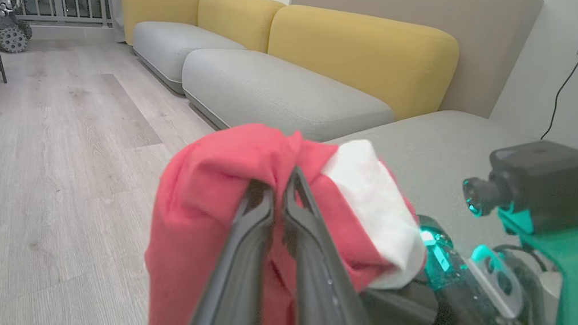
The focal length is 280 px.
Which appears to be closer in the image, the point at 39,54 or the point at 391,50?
the point at 391,50

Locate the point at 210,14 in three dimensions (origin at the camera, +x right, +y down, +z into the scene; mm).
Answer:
(-727, -1360, 2441)

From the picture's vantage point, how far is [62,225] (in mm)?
824

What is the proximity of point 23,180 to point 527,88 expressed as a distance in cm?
215.7

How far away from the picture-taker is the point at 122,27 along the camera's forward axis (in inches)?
112.45

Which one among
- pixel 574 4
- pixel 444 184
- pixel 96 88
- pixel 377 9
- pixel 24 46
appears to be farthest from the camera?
pixel 24 46

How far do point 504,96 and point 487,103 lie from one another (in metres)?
0.214

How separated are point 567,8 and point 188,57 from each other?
1889 millimetres

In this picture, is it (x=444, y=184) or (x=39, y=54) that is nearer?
(x=444, y=184)

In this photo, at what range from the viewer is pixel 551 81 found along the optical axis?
1.217 metres

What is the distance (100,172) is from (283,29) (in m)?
1.355

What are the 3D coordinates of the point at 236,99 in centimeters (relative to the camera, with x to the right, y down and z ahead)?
(-23.9, -28.6, 123.8)

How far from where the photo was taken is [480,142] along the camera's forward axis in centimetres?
92.4

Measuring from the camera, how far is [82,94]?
164.4 centimetres

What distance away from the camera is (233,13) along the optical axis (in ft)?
7.057

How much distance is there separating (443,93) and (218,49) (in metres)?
1.243

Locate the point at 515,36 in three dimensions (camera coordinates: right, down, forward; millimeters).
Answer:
(961, -531, 1118)

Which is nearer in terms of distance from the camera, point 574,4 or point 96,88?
point 574,4

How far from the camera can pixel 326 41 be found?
5.024 ft

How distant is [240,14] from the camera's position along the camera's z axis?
2.077m

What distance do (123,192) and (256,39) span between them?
144.3 cm

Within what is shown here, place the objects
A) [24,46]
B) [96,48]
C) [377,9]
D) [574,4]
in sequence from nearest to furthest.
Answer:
[574,4] → [377,9] → [24,46] → [96,48]

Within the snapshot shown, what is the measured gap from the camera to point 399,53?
121.9cm
